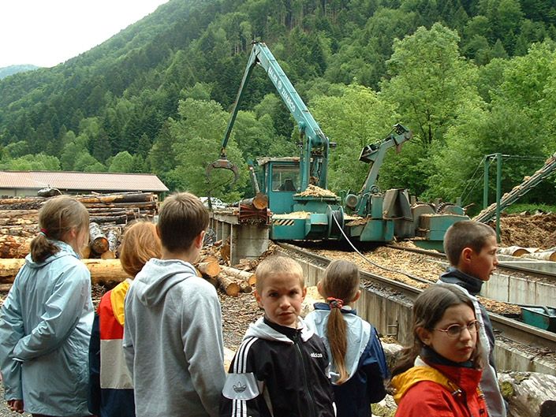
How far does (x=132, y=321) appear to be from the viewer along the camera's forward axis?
2504 mm

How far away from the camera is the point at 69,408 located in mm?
2969

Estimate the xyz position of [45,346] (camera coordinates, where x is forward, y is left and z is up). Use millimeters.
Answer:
(2912, 1172, -695)

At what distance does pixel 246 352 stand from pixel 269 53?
19276 millimetres

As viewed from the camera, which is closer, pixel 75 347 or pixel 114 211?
pixel 75 347

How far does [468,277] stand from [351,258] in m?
11.4

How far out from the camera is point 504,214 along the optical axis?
26.9 m

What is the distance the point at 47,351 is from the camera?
9.69ft

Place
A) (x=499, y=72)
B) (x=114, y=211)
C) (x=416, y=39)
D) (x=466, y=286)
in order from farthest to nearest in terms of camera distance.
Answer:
(x=499, y=72)
(x=416, y=39)
(x=114, y=211)
(x=466, y=286)

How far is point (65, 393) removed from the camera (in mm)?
2977

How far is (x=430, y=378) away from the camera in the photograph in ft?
6.86

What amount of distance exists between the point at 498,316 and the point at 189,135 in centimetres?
5771

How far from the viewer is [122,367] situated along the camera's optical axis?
9.14ft

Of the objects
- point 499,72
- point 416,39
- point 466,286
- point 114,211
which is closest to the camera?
point 466,286

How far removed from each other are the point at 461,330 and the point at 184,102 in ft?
212

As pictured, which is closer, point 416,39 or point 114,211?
point 114,211

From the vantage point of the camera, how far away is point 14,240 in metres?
10.5

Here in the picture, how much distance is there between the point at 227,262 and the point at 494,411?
488 inches

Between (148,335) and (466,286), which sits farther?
(466,286)

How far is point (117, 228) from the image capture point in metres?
13.8

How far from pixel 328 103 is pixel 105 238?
39.2 meters

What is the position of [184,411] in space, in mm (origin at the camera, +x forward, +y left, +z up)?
(2303, 374, -807)

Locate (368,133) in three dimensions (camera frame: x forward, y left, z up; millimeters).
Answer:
(40281, -6319, 5220)
